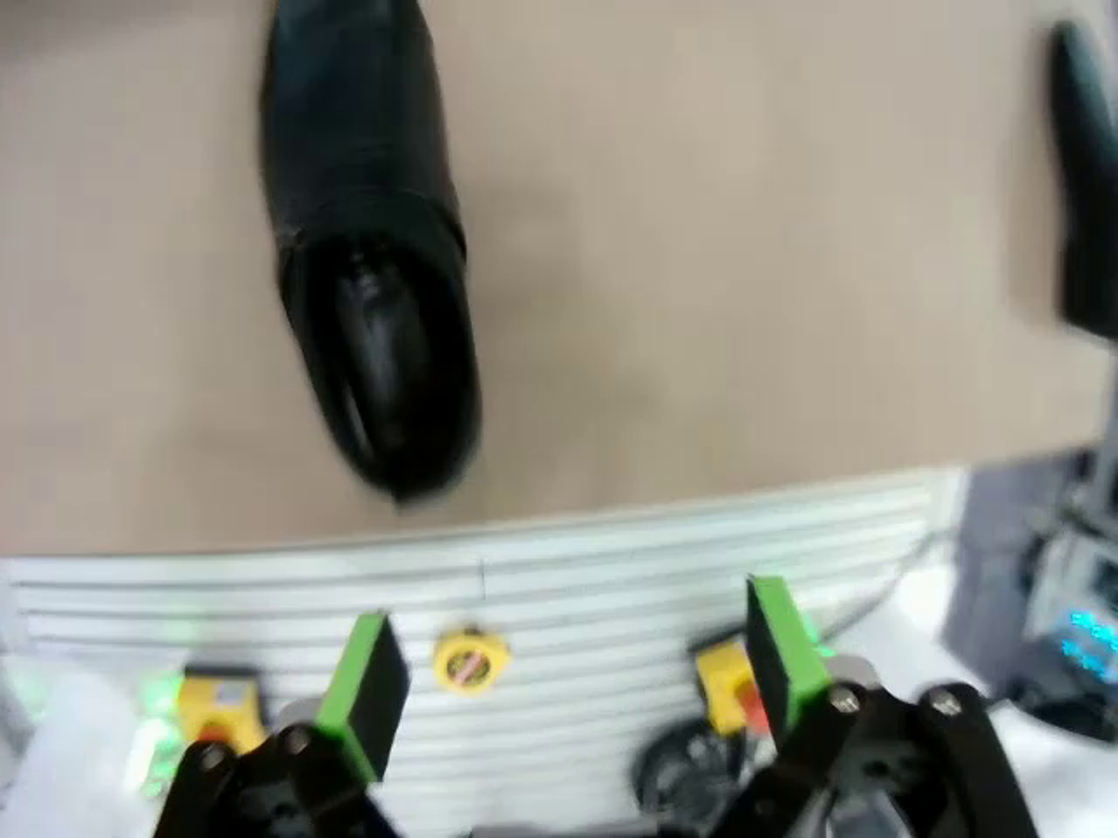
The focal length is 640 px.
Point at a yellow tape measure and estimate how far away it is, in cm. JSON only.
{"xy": [472, 659], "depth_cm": 52.1}
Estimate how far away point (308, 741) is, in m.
0.100
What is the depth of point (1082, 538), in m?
1.822
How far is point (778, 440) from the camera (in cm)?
38.9
